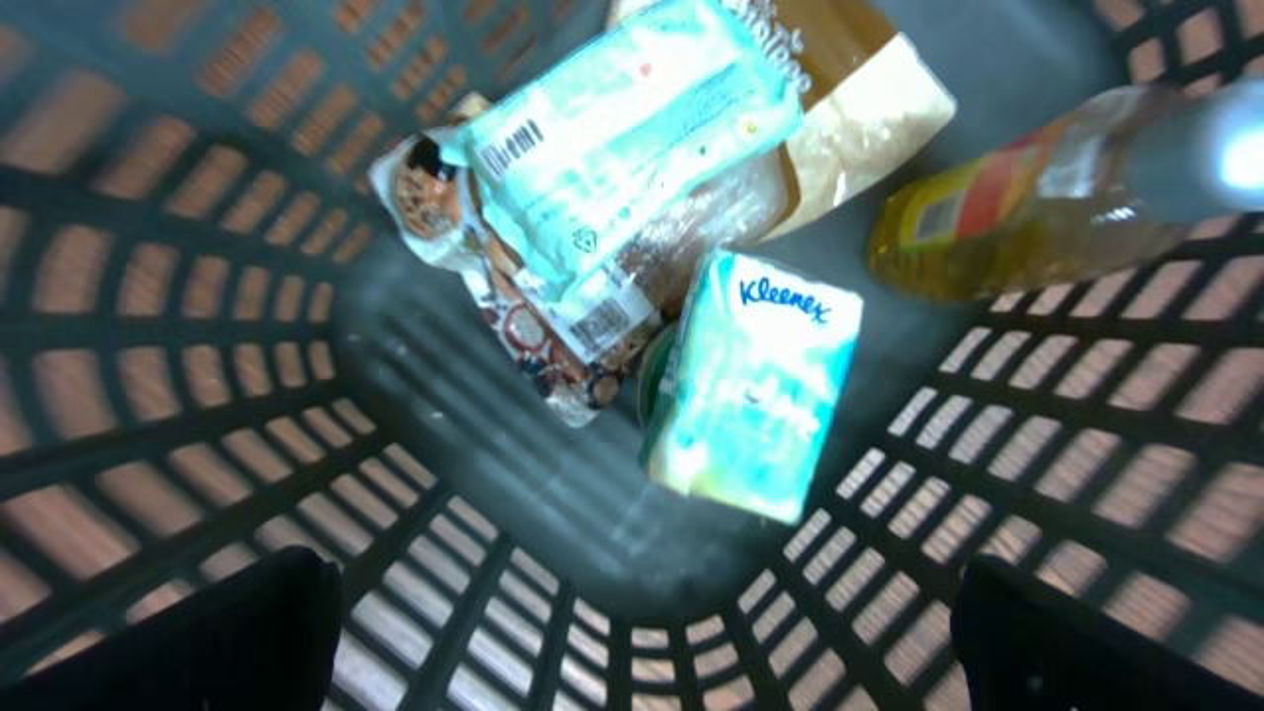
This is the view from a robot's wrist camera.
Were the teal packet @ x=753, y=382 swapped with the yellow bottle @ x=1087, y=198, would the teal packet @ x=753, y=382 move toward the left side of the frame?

No.

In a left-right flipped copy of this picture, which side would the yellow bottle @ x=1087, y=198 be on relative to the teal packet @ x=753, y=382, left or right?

Left.

